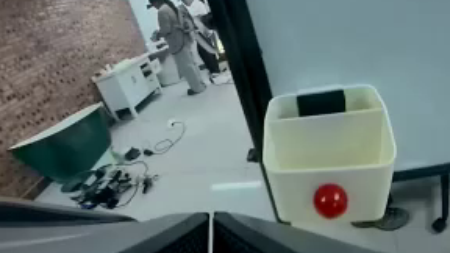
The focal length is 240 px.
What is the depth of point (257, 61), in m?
0.264
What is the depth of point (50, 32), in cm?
248.6
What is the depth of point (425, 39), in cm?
19.2
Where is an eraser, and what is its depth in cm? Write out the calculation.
Position in the image: (319, 102)
Edge pixels: (297, 106), (344, 100)
Size in the image = sqrt((344 - 297)^2 + (106 - 100)^2) = 47 px
Physical size ≈ 5.2 cm
Depth = focal length * physical size / size in the image = 240 * 5.2 / 47 = 26.6 cm
